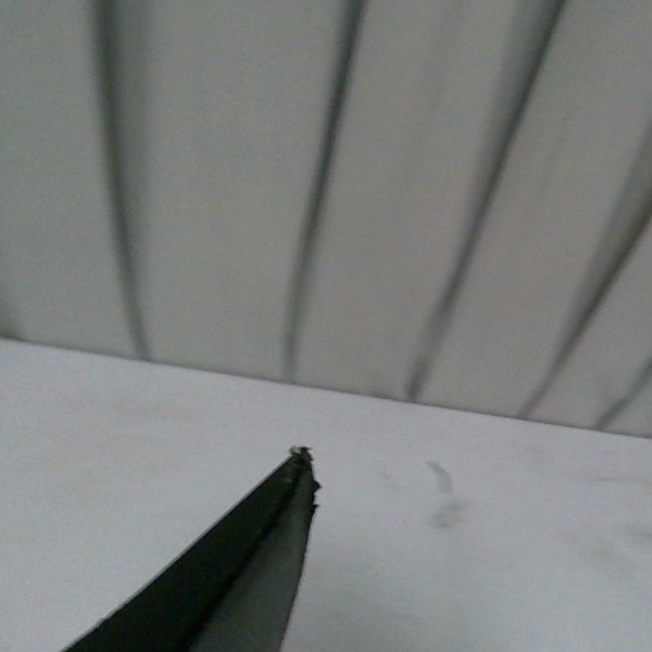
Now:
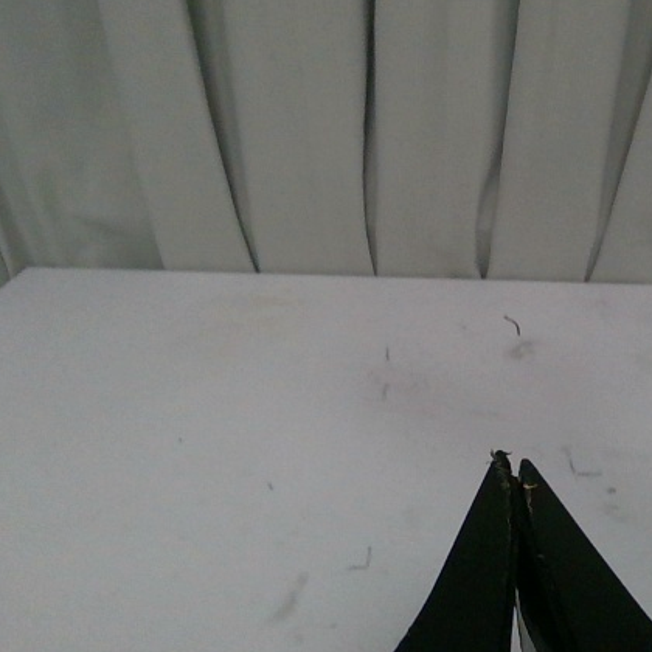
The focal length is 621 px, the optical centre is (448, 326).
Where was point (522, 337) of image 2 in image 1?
[450, 496]
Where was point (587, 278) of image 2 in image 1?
[525, 417]
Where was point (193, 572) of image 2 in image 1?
out of view
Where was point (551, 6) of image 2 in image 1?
[551, 155]
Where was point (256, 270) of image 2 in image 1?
[144, 359]
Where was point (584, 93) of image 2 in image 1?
[565, 247]
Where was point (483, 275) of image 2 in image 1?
[413, 400]
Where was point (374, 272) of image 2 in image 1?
[289, 380]
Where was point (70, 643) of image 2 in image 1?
out of view
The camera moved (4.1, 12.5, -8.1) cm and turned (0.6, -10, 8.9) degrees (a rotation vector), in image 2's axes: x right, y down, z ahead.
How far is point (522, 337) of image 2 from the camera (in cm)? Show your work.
Same point in image 1: (450, 496)
Lens distortion: small
Corrected for the turn = (450, 496) rotated by (-0.6, 10, -8.9) degrees = (587, 495)
Shift in y = 495 - 337 = 158 px
Pixels from centre = 495 - 326 = 169 px
Depth = (focal length * move down - pixels from centre * move ahead) / shift = (621 * 12.5 - 169 * (-8.1)) / 158 = (7762.5 - (-1368.9)) / 158 = 9131.4 / 158 = 57.8 cm
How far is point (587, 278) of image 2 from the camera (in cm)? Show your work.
Same point in image 1: (525, 417)
Lens distortion: small
Corrected for the turn = (525, 417) rotated by (-0.6, 10, -8.9) degrees = (653, 405)
Shift in y = 405 - 278 = 127 px
Pixels from centre = 405 - 326 = 79 px
Depth = (focal length * move down - pixels from centre * move ahead) / shift = (621 * 12.5 - 79 * (-8.1)) / 127 = (7762.5 - (-639.9)) / 127 = 8402.4 / 127 = 66.2 cm
